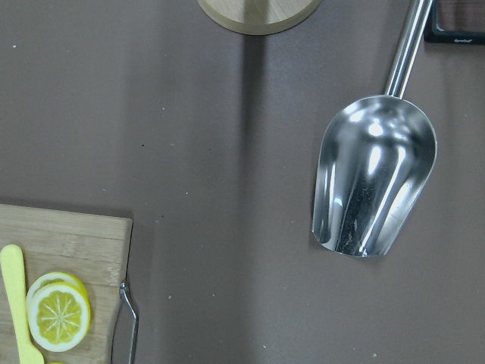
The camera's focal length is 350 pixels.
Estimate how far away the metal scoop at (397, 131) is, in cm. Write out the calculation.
Real size ≈ 8.5 cm
Opposite edges: (345, 107), (436, 150)
Size in pixels = √((436 − 345)² + (150 − 107)²) = 101 px
Depth = focal length × real size / size in pixels = 350 × 8.5 / 101 = 29.5 cm
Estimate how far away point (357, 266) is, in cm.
33.8
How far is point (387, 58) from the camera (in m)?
0.354
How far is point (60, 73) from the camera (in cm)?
37.5
